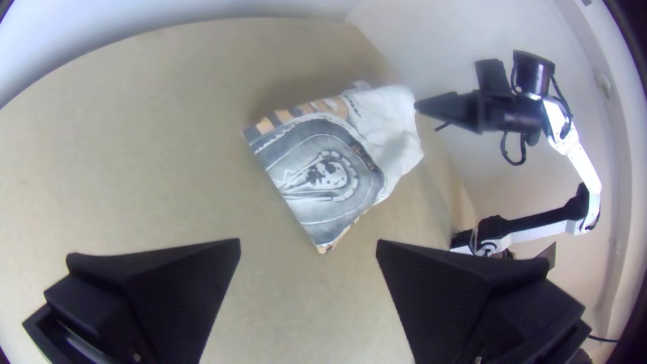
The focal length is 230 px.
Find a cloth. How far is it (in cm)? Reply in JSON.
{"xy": [335, 145], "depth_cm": 27.1}
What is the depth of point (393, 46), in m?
0.824
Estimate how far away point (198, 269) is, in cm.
7.1
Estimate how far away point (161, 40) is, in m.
0.244
